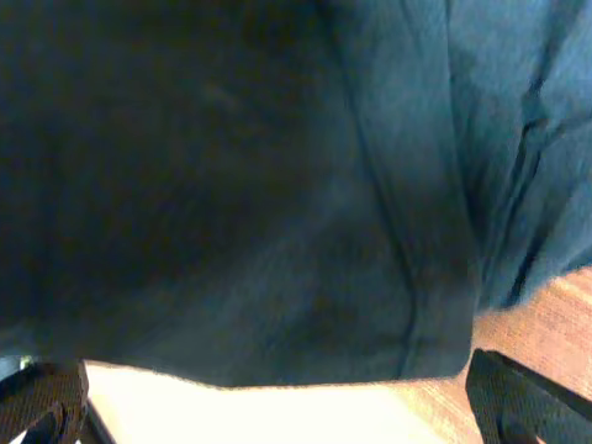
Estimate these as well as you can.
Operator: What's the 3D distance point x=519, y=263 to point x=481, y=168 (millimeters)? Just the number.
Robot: 33
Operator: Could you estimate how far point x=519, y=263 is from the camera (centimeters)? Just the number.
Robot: 13.1
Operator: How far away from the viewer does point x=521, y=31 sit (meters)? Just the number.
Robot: 0.123
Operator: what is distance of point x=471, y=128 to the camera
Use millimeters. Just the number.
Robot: 134
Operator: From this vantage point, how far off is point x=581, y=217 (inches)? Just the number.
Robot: 4.7
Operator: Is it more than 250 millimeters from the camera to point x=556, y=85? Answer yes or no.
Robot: No.
